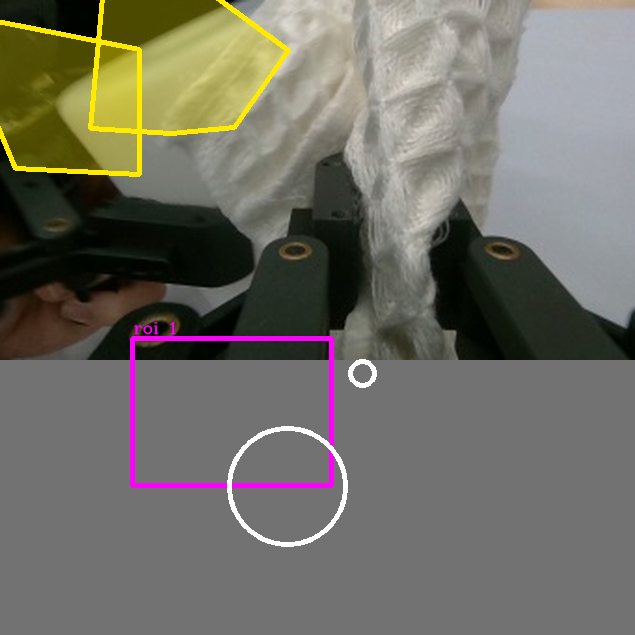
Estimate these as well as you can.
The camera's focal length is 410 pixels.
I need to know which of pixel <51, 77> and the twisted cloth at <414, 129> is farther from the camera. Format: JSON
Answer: {"estimate": "pixel <51, 77>"}
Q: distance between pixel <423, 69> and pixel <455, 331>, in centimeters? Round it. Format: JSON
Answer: {"estimate_cm": 5}
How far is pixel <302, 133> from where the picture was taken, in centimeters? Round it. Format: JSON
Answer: {"estimate_cm": 10}
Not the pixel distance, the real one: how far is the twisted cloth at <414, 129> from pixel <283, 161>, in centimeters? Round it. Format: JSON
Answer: {"estimate_cm": 4}
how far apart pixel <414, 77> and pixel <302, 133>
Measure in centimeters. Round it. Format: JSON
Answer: {"estimate_cm": 3}
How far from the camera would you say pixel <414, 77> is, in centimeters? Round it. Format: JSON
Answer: {"estimate_cm": 8}
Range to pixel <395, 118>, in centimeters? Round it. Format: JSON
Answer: {"estimate_cm": 8}
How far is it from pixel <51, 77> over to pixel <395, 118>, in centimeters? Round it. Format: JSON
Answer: {"estimate_cm": 14}
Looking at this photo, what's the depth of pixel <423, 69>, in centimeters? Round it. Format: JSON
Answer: {"estimate_cm": 8}
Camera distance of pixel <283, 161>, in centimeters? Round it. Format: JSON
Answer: {"estimate_cm": 10}
